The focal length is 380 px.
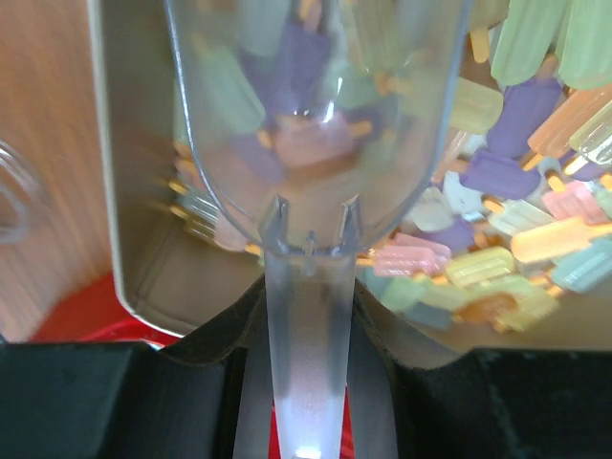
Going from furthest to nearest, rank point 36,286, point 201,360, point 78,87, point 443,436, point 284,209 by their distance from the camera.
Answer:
point 36,286 > point 78,87 > point 284,209 > point 201,360 > point 443,436

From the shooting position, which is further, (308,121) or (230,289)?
(230,289)

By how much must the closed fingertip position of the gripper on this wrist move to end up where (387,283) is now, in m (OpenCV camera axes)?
(0.037, 0.005, 0.031)

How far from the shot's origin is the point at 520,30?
0.100 meters

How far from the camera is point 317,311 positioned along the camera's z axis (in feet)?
0.369

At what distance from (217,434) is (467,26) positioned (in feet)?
0.376

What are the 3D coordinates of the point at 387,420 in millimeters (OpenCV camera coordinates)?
(12, 30, 61)

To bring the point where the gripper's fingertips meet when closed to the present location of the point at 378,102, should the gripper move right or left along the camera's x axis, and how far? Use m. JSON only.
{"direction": "right", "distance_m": 0.020}

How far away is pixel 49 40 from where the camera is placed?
131mm

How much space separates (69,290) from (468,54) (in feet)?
0.887

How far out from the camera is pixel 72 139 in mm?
160

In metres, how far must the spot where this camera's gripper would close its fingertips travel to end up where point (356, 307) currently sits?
0.043

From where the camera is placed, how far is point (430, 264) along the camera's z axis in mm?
169

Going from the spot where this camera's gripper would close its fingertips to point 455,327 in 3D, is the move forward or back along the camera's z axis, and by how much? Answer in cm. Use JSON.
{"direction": "forward", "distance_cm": 4.1}

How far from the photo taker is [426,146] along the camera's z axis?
0.126m

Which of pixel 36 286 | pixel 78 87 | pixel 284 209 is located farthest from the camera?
pixel 36 286

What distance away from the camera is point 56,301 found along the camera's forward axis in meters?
0.268

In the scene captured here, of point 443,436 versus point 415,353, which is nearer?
point 443,436

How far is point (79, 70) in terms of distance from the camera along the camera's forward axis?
0.450ft

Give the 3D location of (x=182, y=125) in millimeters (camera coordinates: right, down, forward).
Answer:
(-50, -41, 141)

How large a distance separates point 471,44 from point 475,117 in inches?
0.91

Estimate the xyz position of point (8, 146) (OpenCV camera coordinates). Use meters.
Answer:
(-0.139, -0.040, 0.168)

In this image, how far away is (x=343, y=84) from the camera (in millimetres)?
107

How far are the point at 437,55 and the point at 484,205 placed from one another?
0.202 ft

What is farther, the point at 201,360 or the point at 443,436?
the point at 201,360

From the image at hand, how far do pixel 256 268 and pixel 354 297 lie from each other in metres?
0.075
